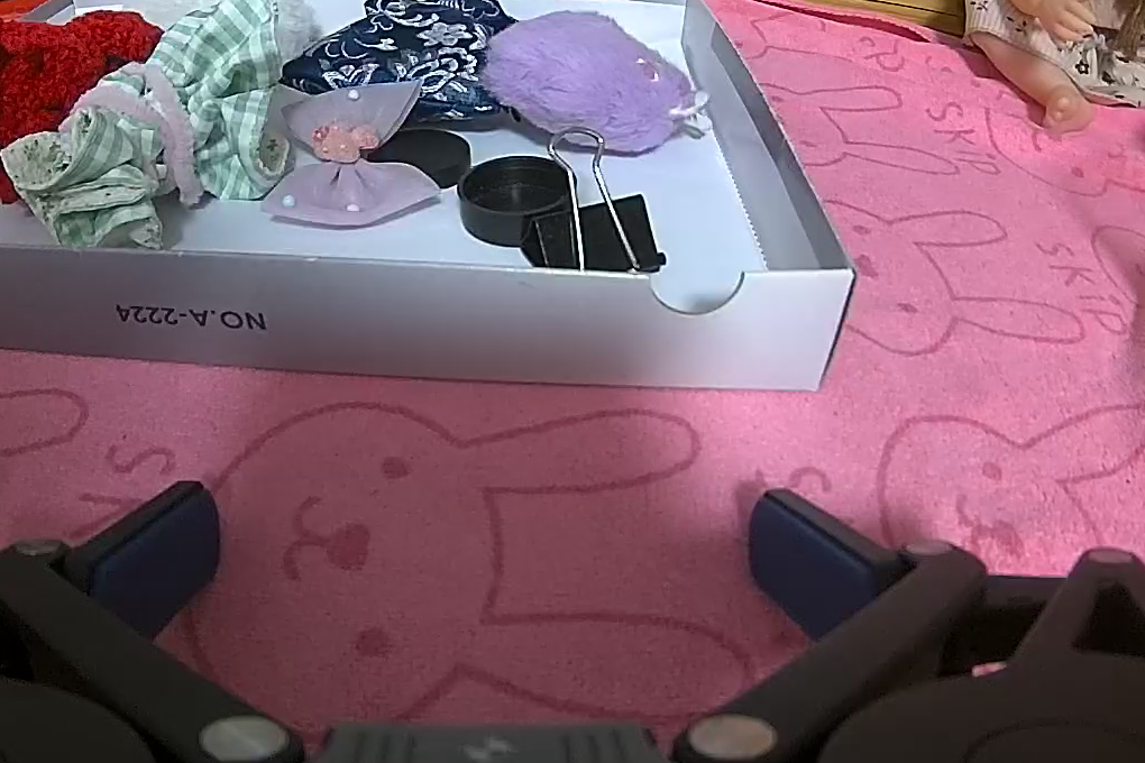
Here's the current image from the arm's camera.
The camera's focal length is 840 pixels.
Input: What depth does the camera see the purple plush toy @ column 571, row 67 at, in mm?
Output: 260mm
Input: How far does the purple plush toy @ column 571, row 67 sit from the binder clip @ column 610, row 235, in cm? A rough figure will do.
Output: 7cm
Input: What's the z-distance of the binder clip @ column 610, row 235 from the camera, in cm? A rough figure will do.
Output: 22cm
